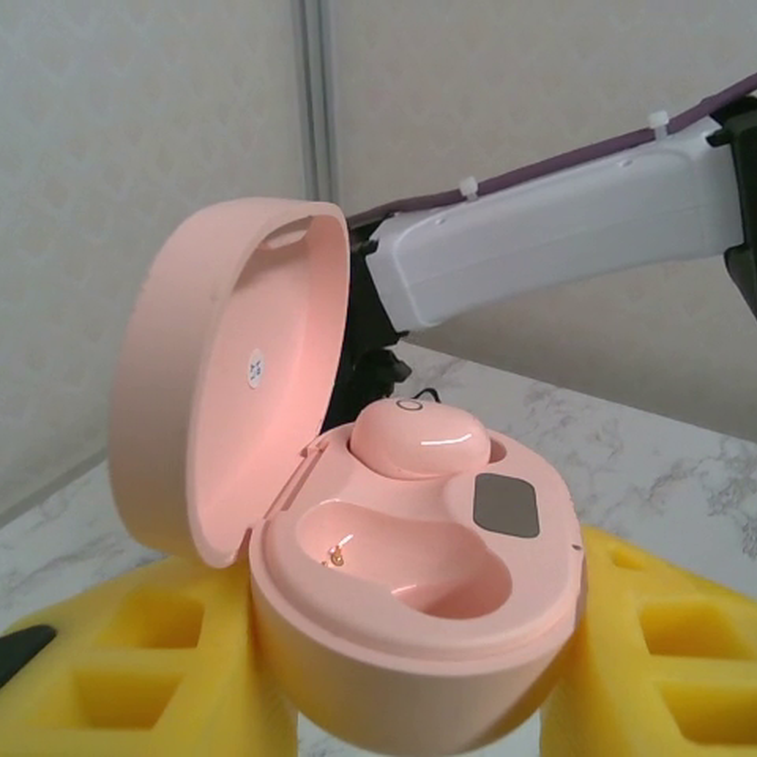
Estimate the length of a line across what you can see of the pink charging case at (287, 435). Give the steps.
True span: about 5.8 cm
Endpoints: (150, 270), (524, 720)
Span in the image = sqrt((524 - 150)^2 + (720 - 270)^2) = 585 px
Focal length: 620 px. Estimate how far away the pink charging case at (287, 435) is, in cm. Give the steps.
Distance from the camera = focal length * true span / span in the image = 620 * 5.8 / 585 = 6.1 cm
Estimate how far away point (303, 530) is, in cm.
7.1
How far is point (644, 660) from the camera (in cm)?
5.6
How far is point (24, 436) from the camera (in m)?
0.596
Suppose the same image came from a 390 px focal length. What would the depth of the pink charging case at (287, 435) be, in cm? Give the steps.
Distance from the camera = focal length * true span / span in the image = 390 * 5.8 / 585 = 3.9 cm
